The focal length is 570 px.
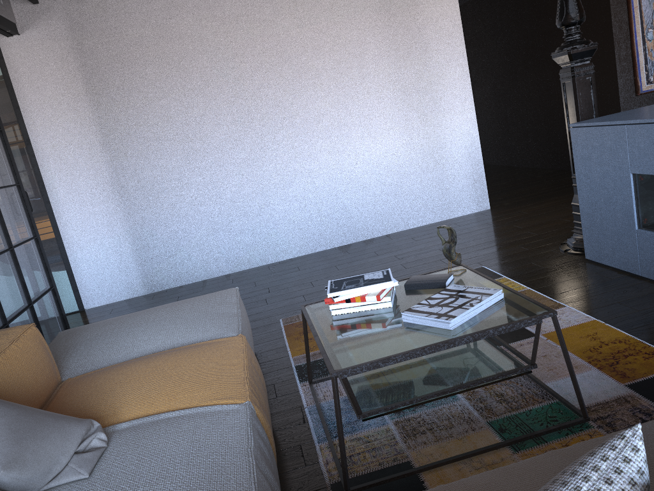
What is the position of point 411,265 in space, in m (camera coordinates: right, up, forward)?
(0.63, -0.12, 4.22)

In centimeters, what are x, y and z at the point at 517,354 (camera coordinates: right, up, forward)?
(68, -37, 201)

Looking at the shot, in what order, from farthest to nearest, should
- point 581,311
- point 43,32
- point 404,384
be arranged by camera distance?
point 43,32 > point 581,311 > point 404,384

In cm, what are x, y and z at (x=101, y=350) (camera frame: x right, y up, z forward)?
(-101, -45, 254)

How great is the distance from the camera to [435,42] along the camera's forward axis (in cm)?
522

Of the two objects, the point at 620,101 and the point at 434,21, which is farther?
the point at 620,101

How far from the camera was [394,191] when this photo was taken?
5407 mm

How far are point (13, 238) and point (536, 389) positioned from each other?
3.21 metres

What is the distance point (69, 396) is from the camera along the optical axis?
208 centimetres

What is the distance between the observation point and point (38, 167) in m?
4.85

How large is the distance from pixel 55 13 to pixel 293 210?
8.40 ft

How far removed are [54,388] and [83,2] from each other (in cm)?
368

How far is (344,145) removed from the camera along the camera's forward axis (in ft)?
17.2

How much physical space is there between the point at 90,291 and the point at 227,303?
8.82 ft

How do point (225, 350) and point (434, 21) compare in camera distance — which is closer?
point (225, 350)

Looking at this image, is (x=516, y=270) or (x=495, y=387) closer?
(x=495, y=387)

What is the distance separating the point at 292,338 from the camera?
325 centimetres

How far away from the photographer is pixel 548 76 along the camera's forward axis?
6.71 meters

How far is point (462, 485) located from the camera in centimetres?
117

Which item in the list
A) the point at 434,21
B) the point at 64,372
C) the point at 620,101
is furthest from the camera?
the point at 620,101

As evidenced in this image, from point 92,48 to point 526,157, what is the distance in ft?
18.2

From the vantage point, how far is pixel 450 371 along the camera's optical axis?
6.70 feet

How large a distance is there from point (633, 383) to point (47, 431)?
6.30ft
